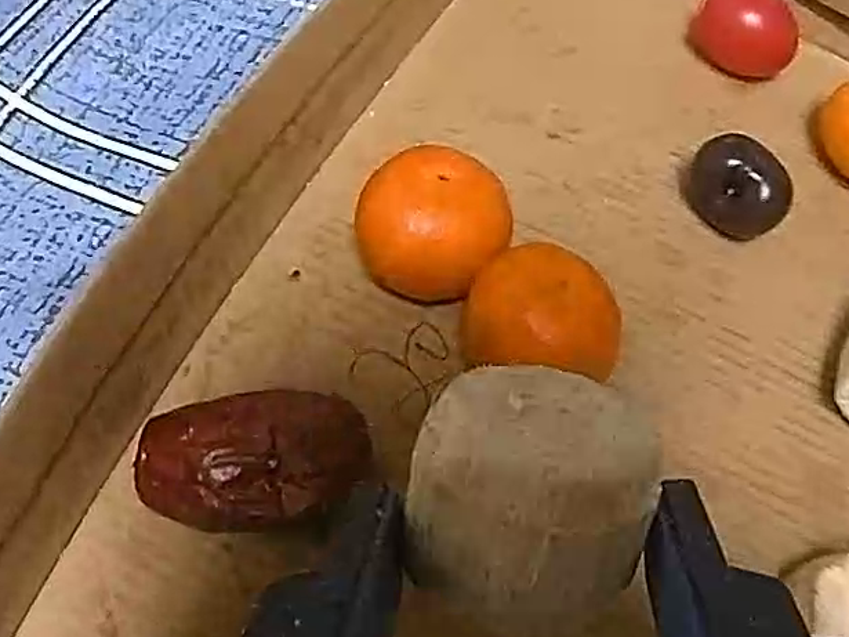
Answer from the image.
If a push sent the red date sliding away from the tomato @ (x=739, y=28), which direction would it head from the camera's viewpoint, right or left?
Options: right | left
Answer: left
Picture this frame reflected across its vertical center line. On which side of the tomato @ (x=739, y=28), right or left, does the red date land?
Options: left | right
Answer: right
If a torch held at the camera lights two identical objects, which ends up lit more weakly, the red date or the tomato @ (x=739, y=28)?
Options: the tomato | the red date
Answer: the tomato
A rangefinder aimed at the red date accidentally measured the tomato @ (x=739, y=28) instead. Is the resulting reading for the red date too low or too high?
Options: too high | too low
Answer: too high
